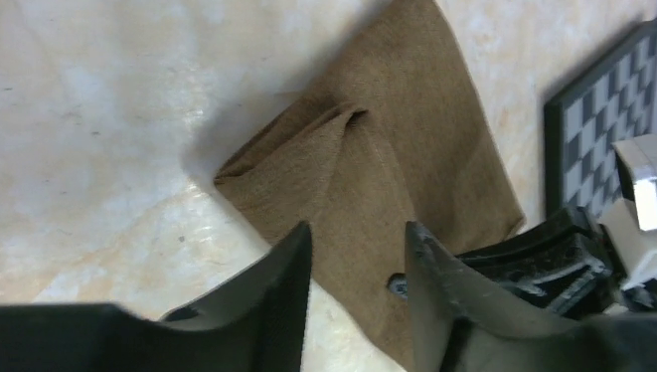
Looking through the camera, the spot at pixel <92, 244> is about 173 millimeters away.
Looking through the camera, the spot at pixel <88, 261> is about 173 millimeters away.
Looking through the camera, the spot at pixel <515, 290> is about 242 millimeters away.
